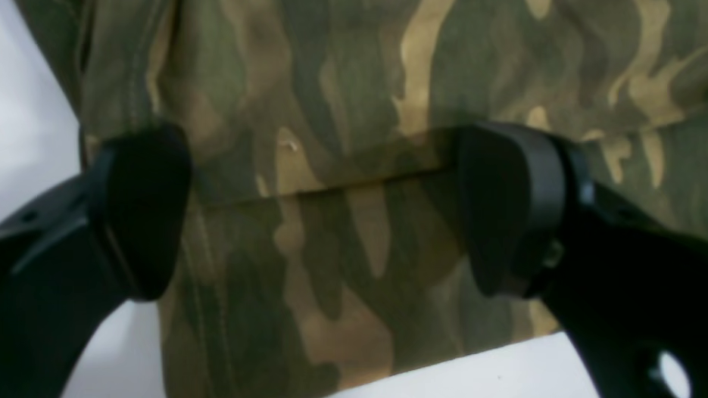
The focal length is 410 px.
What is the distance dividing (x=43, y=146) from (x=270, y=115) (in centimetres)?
7.5

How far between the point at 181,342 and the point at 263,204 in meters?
0.042

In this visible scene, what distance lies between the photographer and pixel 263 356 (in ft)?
0.360

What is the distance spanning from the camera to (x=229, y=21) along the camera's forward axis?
0.303 feet

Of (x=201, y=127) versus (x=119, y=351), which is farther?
(x=119, y=351)

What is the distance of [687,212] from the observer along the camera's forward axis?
0.120 meters

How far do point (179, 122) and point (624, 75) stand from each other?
116 mm

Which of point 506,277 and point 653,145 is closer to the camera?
point 506,277

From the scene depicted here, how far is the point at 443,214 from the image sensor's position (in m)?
0.109

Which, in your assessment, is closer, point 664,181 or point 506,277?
point 506,277

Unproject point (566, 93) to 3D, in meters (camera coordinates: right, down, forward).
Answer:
(0.056, -0.028, 0.109)

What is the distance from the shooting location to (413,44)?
99 millimetres

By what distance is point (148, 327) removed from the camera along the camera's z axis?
129mm

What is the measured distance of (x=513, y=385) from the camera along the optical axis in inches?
5.43

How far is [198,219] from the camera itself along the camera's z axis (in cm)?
10.4

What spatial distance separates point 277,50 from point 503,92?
57mm

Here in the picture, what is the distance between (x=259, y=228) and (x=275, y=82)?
0.038 metres

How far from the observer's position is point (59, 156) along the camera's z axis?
0.388ft

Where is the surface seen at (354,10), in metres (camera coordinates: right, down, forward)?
(0.000, -0.047, 0.100)

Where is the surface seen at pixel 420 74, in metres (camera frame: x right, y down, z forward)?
(0.016, -0.031, 0.100)

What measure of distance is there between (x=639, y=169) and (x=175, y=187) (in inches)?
4.85
